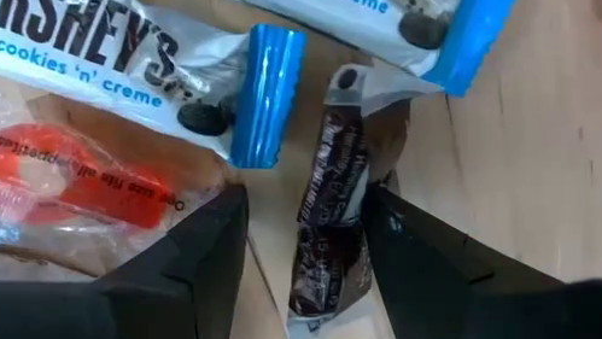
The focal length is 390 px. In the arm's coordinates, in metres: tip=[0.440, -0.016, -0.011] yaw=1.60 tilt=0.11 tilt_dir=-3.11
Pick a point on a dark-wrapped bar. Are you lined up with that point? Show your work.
Dark-wrapped bar: at (331, 218)
Going straight down, the gripper lands at: (310, 206)
Offset right in the image: about 0.003 m
Offset up in the image: about 0.004 m
Image right, in the arm's axes = (cos(yaw), sin(yaw)) = (cos(1.60), sin(1.60)) = (-0.029, 1.000)
Image up, in the arm's axes = (-sin(yaw), cos(yaw)) = (-1.000, -0.029)
Move = offset right * image right + offset up * image up = 0.003 * (-0.029, 1.000) + 0.004 * (-1.000, -0.029) = (-0.004, 0.003) m
Goal = tip + move = (0.440, -0.016) + (-0.004, 0.003) = (0.436, -0.013) m
Length of the move = sqrt((-0.004)^2 + 0.003^2) = 0.005 m
Lined up (within 0.02 m)? 0.005 < 0.02, so yes
